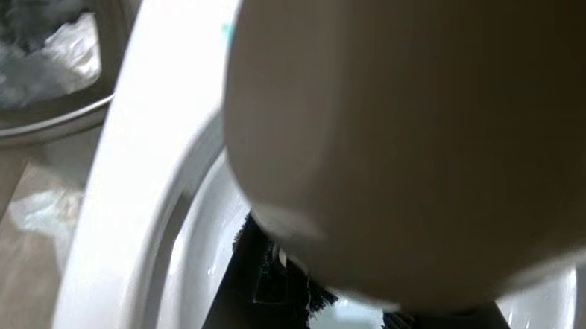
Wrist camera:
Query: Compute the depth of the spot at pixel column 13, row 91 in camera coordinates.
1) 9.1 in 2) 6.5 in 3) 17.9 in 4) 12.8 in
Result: 3) 17.9 in
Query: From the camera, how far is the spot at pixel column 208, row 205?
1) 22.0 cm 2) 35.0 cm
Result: 2) 35.0 cm
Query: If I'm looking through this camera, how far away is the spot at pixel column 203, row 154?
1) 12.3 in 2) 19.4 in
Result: 1) 12.3 in
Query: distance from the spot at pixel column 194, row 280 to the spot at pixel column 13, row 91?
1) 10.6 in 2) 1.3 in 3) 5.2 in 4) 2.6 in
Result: 1) 10.6 in
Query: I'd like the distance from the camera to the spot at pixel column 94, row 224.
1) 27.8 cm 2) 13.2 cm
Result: 1) 27.8 cm
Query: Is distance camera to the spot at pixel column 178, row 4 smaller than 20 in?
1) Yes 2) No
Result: 1) Yes
